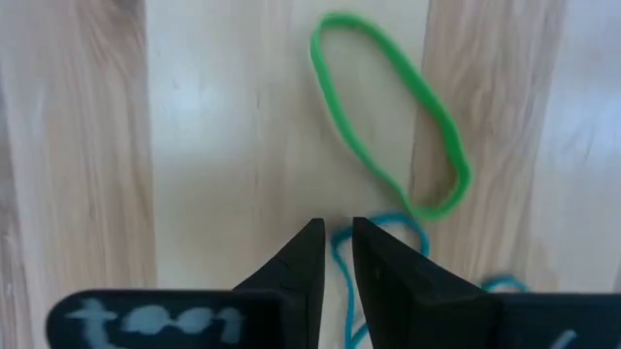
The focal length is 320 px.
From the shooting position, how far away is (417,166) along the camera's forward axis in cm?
11.1

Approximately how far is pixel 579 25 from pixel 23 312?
0.22 meters

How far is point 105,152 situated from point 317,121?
70 millimetres

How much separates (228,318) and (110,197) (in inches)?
3.60

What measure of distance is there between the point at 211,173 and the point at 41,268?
0.07m

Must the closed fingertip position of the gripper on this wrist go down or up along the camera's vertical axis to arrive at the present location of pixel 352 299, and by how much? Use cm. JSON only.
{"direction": "down", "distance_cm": 2.7}

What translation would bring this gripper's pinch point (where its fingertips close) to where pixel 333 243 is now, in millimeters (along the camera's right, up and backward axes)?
(-3, -5, -4)

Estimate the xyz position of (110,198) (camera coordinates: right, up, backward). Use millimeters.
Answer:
(-68, -7, -105)

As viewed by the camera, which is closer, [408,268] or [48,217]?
[408,268]

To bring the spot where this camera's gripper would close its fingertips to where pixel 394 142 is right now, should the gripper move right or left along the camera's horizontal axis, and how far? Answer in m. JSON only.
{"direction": "right", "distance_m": 0.018}

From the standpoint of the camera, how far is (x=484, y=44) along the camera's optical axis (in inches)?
4.12

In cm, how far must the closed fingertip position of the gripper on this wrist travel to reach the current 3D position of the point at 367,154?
2.8

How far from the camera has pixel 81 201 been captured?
104 millimetres

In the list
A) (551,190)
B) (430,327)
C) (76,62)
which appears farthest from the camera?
(551,190)

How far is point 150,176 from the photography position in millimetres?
105

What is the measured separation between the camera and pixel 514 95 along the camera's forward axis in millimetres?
109

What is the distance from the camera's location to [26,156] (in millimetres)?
100

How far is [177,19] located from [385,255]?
0.09m

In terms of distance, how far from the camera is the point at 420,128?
10.9 cm

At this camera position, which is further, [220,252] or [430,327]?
[220,252]

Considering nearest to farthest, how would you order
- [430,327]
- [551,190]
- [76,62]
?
[430,327] → [76,62] → [551,190]

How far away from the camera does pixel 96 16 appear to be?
0.309 feet

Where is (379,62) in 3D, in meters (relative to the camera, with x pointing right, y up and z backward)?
(0.022, 0.038, -0.103)

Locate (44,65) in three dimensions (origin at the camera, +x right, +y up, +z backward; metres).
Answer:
(-0.083, 0.035, -0.096)

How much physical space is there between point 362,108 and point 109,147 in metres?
0.08

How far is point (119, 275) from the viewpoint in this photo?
11.0cm
